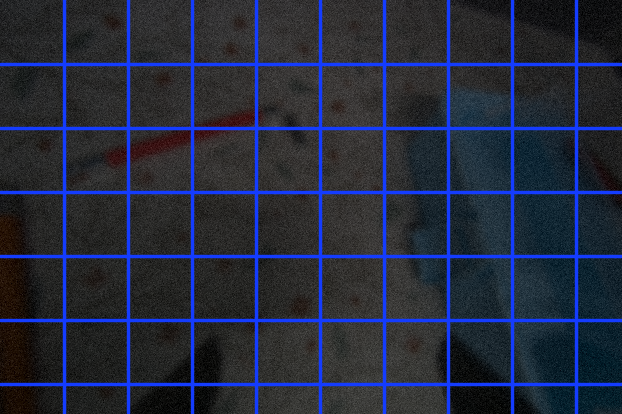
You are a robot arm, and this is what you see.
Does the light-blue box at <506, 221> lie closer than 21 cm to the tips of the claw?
No
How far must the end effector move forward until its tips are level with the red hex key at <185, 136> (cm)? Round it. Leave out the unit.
15
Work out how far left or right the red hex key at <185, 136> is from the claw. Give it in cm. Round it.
12 to the left
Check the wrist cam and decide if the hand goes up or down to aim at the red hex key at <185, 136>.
up
